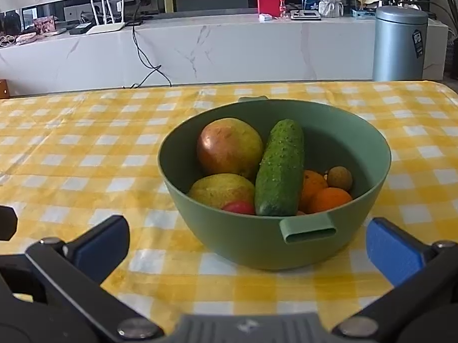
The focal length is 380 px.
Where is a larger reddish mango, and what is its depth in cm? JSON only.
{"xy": [227, 146], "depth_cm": 33.5}
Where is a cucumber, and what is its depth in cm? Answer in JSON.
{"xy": [280, 169], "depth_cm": 28.8}
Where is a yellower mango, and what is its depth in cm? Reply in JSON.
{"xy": [220, 189], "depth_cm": 29.5}
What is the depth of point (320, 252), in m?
0.27
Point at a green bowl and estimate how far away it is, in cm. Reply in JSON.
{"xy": [375, 153], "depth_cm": 32.2}
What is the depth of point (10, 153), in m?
0.48
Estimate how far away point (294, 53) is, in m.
1.81
